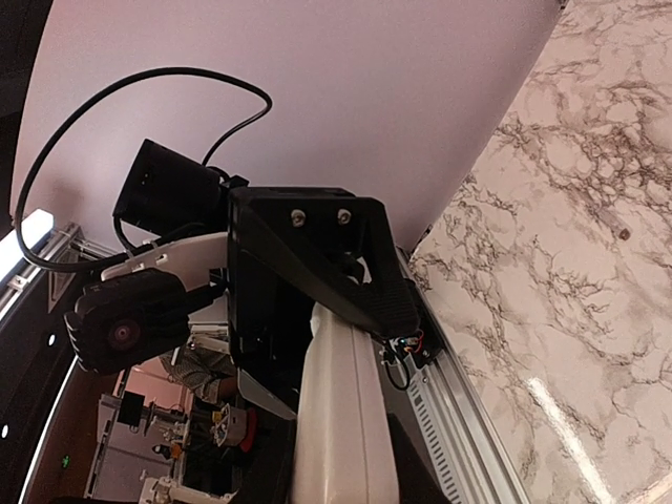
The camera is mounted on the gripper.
does the spot at pixel (193, 65) sit further than 1 metre away from the lens
Answer yes or no.

no

Which of the spot at pixel (166, 439) or the spot at pixel (302, 256) is the shorter distance from the camera?

the spot at pixel (302, 256)

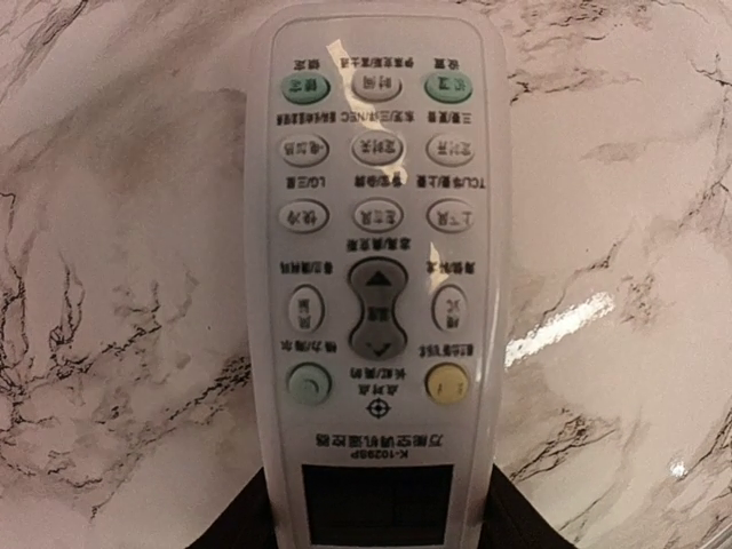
does the spot at pixel (208, 391) sit further than 0.06 metres away from the lens
Answer yes or no.

yes

